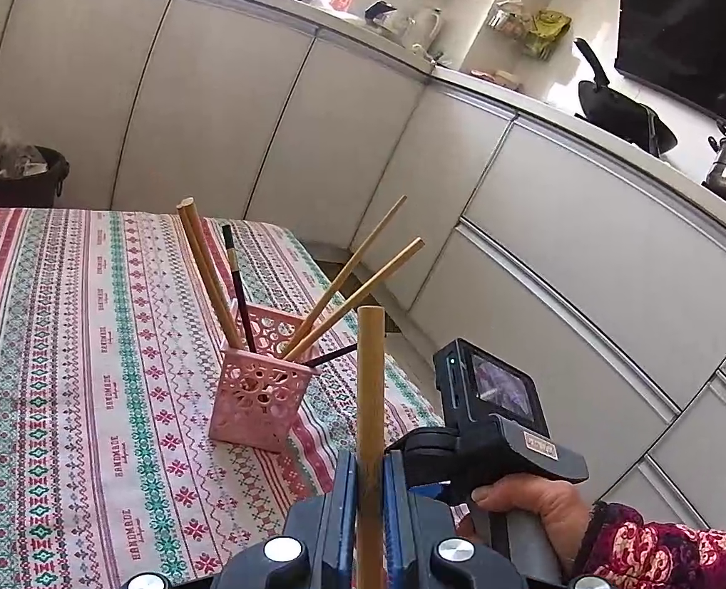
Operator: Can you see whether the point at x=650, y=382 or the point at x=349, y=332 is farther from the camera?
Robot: The point at x=650, y=382
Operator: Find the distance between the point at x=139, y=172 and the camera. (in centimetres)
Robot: 103.1 cm
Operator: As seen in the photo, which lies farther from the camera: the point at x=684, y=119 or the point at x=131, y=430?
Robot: The point at x=684, y=119
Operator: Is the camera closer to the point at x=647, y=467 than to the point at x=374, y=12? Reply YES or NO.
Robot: YES
